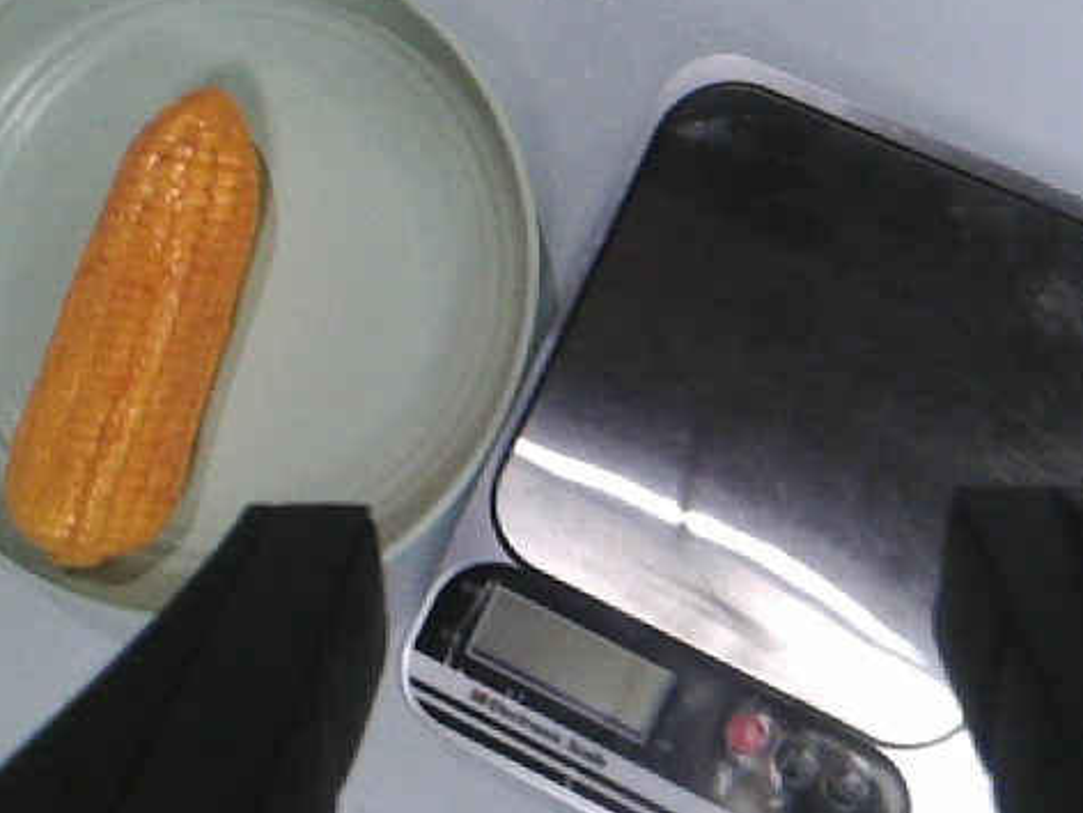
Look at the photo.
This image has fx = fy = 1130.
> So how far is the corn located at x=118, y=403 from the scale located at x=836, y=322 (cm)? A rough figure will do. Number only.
19
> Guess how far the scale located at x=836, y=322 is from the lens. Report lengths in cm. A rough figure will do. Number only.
29
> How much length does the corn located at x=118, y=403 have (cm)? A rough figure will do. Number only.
13
